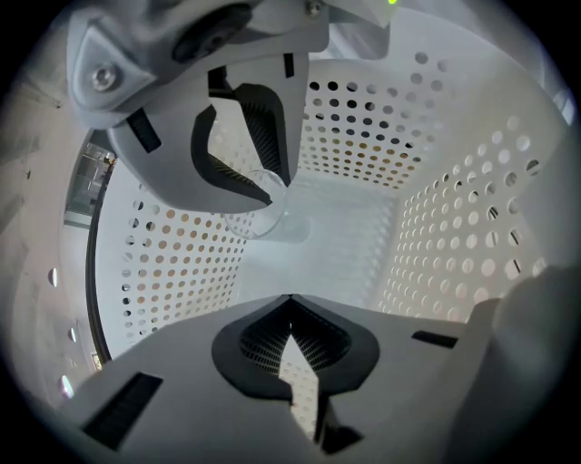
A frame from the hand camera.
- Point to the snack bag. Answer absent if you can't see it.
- absent
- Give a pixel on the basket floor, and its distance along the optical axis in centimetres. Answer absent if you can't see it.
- 337,218, 21.6 cm
